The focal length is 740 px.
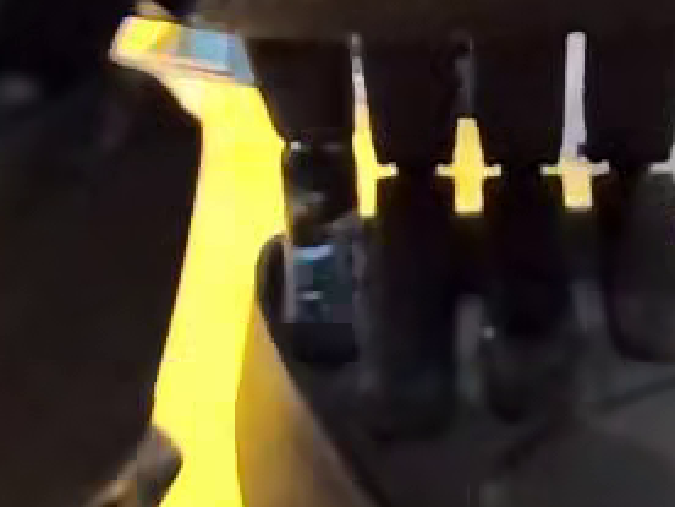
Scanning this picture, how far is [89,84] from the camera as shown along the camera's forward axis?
67mm

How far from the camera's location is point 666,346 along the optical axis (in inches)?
4.82

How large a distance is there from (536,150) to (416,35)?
0.160ft

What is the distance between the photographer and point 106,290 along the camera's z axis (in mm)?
79

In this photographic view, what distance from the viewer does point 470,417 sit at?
0.442 feet

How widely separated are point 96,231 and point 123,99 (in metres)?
0.013

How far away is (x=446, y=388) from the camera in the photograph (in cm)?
13.1

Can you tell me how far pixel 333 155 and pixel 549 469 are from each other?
2.74 inches

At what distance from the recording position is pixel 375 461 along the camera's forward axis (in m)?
0.124

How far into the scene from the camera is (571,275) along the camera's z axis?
0.412ft

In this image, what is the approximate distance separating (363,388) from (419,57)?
0.055 meters

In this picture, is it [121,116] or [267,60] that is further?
[267,60]

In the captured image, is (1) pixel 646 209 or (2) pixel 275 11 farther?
(1) pixel 646 209

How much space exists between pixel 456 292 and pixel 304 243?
0.094ft

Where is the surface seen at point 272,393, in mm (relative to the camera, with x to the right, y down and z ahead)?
(-10, 22, 122)

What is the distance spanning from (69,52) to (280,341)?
72 mm

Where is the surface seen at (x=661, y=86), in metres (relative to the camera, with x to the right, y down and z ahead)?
(0.054, -0.028, 0.118)

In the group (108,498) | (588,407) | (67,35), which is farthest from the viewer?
(588,407)

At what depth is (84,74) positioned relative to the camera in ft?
0.219

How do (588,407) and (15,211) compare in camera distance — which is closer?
(15,211)

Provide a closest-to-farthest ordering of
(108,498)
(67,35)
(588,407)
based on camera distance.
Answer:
1. (67,35)
2. (108,498)
3. (588,407)

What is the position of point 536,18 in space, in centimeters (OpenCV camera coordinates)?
(2.1, -2.4, 7.3)

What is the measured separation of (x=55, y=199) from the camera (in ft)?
0.224
